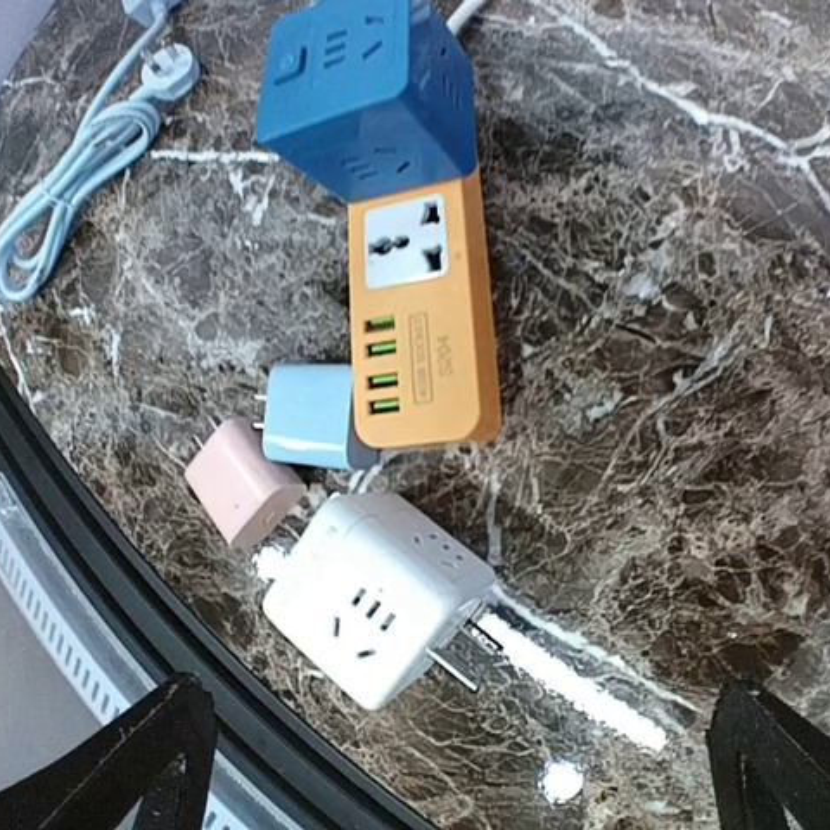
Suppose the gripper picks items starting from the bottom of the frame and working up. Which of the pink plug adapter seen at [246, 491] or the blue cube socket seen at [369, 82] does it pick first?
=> the pink plug adapter
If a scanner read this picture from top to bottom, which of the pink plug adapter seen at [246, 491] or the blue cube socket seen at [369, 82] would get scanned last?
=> the pink plug adapter
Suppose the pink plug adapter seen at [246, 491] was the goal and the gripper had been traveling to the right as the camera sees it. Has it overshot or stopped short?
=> overshot
